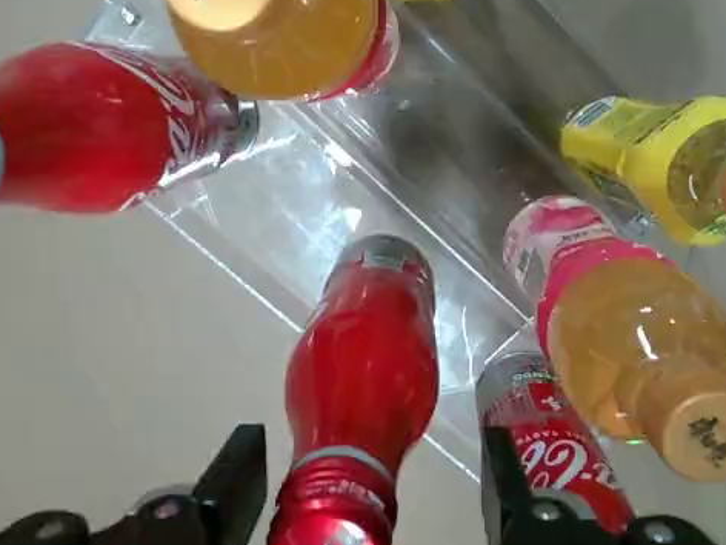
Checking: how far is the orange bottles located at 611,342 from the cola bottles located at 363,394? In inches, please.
About 3.5in.
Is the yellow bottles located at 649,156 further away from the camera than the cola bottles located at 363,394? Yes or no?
Yes.
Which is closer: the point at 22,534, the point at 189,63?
Should be the point at 22,534.
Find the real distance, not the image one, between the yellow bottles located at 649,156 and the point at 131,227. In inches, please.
Around 14.7in, point to point.
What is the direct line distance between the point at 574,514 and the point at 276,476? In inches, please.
Around 17.7in, point to point.
